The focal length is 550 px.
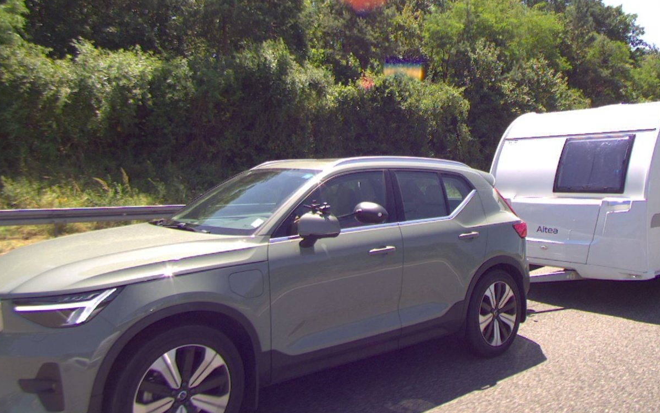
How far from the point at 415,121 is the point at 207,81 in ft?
32.8

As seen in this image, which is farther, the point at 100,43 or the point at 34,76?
the point at 100,43

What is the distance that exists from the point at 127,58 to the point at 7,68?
129 inches

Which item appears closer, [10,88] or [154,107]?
[10,88]

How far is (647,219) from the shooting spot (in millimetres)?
6056

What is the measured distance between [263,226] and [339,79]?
69.5 ft

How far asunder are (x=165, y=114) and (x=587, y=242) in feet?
47.1

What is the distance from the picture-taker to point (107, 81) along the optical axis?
1724 centimetres

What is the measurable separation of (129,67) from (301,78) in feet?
18.2

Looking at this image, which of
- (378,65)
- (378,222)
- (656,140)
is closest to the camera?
(378,222)

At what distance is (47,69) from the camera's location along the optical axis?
15853 mm

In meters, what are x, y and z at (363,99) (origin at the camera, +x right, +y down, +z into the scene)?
(1.41, -4.20, 22.22)

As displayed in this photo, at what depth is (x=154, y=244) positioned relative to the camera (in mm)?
3594

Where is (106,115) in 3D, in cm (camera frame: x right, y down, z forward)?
(-687, -271, 1739)

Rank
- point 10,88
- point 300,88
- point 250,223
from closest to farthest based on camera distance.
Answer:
1. point 250,223
2. point 10,88
3. point 300,88

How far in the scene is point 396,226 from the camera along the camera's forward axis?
389 cm

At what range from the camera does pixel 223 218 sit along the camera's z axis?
14.4ft

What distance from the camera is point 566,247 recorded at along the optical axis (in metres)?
6.72

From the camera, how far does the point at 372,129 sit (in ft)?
75.5

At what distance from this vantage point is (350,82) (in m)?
22.3

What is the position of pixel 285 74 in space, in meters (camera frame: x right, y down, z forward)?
(-1.52, -4.38, 18.84)

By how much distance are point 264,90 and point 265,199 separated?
15.5m

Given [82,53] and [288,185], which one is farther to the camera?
[82,53]
